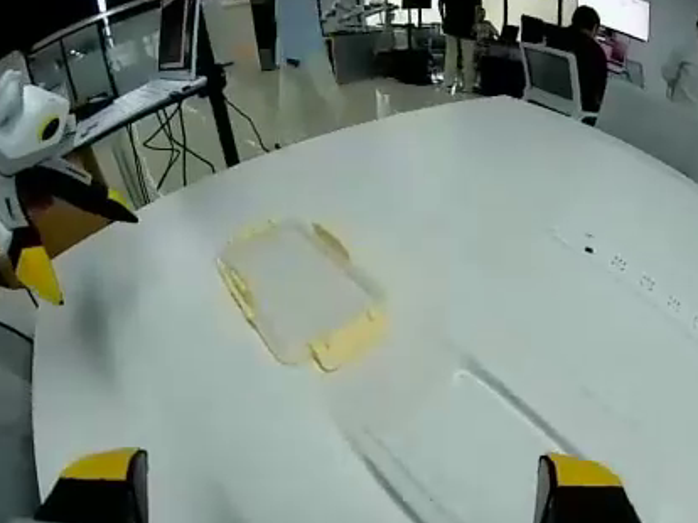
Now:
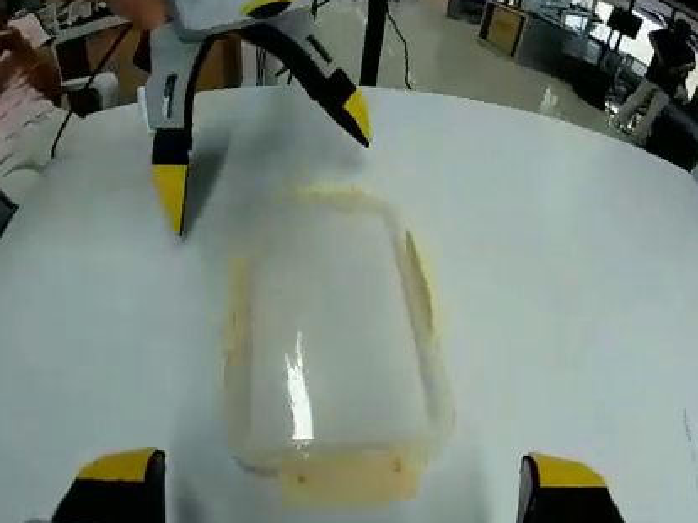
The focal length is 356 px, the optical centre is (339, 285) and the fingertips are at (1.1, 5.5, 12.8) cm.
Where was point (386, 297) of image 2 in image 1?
[319, 260]
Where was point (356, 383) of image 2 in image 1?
[326, 300]
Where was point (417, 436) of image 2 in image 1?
[370, 304]
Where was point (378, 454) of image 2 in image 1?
[357, 317]
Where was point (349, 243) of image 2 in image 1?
[282, 250]
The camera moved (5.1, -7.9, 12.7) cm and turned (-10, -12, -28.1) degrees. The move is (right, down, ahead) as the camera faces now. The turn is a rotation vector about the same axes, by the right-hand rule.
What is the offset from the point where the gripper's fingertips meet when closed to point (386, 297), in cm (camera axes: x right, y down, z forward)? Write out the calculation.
Match in image 1: (319, 260)
Lens distortion: small
Corrected for the turn = (319, 260) rotated by (10, 12, 28.1) degrees = (422, 209)
Parallax in y = 209 - 297 = -88 px
Pixels from centre = 209 - 285 = -76 px
Depth = (focal length × move down - pixels from centre × move ahead) / parallax = (356 × (-7.9) - (-76) × 12.7) / (-88) = (-2812.4 - (-965.2)) / (-88) = -1847.2 / (-88) = 21.0 cm
Right of the camera = (x - centre x) × depth / focal length = (386 - 339) × 21.0 / 356 = 2.8 cm
Down from the camera = (y - centre y) × depth / focal length = (297 - 285) × 21.0 / 356 = 0.7 cm
From the fingertips = (right, down, depth) - fingertips = (2.8, 0.7, 21.0) - (1.1, 5.5, 12.8) = (1.7, -4.8, 8.2) cm
Would the fingertips close on that exact spot? no
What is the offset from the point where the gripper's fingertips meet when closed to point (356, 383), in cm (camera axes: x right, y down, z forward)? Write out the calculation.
Match in image 1: (326, 300)
Lens distortion: small
Corrected for the turn = (326, 300) rotated by (10, 12, 28.1) degrees = (408, 250)
Parallax in y = 250 - 383 = -133 px
Pixels from centre = 250 - 285 = -35 px
Depth = (focal length × move down - pixels from centre × move ahead) / parallax = (356 × (-7.9) - (-35) × 12.7) / (-133) = (-2812.4 - (-444.5)) / (-133) = -2367.9 / (-133) = 17.8 cm
Right of the camera ≈ 0.9 cm
Down from the camera ≈ 5.1 cm
From the fingertips = (right, down, depth) - fingertips = (0.9, 5.1, 17.8) - (1.1, 5.5, 12.8) = (-0.2, -0.4, 5.0) cm
Would the fingertips close on that exact spot? no
